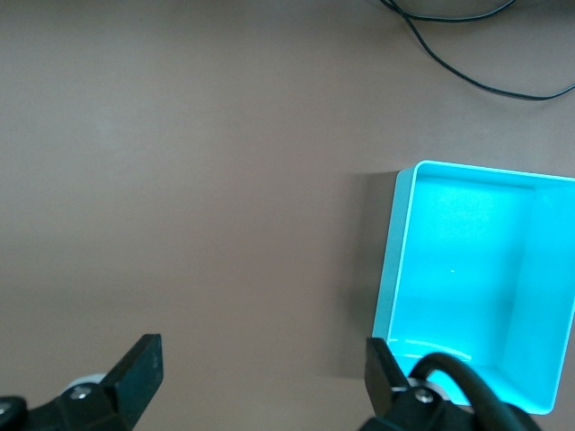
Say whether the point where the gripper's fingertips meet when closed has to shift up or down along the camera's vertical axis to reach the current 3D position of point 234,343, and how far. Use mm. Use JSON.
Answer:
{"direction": "down", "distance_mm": 146}

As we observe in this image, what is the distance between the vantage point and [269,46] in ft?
1.688

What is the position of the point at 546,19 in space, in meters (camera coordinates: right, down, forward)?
(0.382, -0.294, 0.513)

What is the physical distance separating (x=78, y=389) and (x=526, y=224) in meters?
0.625

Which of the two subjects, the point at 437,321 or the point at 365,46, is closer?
the point at 365,46

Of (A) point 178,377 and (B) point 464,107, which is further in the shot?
(A) point 178,377

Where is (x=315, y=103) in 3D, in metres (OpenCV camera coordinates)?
(0.039, -0.171, 0.524)

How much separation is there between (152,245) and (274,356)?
0.265 meters

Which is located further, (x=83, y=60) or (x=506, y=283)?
(x=506, y=283)

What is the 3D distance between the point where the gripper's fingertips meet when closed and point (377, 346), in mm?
54

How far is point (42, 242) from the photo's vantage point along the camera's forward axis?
0.543 meters

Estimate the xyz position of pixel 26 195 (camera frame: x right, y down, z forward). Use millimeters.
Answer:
(-409, -34, 534)

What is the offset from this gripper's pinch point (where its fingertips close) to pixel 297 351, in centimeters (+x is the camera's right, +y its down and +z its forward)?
(2.4, 16.0, 40.1)

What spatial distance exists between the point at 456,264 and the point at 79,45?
668mm

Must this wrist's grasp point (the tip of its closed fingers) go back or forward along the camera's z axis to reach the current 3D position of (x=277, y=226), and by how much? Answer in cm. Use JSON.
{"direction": "forward", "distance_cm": 37.9}

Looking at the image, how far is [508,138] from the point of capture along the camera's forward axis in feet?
1.747

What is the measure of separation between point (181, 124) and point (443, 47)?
1.349ft

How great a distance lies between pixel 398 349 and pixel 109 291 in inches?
18.75

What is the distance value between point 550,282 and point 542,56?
340 millimetres

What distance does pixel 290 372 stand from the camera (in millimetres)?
569

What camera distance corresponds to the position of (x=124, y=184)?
534 mm

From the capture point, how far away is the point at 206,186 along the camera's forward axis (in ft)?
1.757

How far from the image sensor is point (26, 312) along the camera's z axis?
554 mm

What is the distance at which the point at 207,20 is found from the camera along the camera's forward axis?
51.0 cm

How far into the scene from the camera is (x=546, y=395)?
481 millimetres
